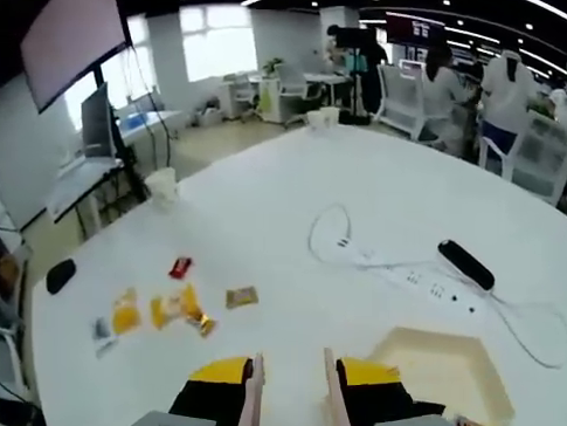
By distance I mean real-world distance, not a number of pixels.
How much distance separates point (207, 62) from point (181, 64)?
20.92 inches

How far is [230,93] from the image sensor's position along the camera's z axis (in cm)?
411.4

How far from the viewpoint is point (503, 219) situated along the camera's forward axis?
0.406 metres

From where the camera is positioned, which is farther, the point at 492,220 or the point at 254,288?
the point at 492,220

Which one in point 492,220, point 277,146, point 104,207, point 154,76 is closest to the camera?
point 492,220

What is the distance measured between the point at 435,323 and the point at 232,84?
4688 mm

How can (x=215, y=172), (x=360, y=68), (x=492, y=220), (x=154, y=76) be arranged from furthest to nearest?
(x=154, y=76)
(x=360, y=68)
(x=215, y=172)
(x=492, y=220)

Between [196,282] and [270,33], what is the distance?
6025mm

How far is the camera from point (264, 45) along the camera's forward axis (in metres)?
4.671

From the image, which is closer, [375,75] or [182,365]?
[182,365]

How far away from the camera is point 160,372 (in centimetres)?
23.7

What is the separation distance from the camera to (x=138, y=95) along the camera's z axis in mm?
3613

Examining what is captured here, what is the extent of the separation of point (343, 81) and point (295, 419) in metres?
3.925

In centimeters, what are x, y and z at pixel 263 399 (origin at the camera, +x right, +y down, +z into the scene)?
(-2.4, 19.7, 20.9)

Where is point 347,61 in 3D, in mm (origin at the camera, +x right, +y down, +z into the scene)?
(933, -2351, 3202)

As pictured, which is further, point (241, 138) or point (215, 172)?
point (241, 138)

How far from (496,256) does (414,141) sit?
1553 mm

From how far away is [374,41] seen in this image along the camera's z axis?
2842 mm

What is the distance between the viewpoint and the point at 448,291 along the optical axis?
0.289 metres

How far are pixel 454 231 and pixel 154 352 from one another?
21.24 inches

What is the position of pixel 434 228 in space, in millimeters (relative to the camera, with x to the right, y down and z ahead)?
(282, 22, 404)

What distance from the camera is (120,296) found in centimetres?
34.2

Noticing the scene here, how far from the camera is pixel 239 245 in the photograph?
41.7cm
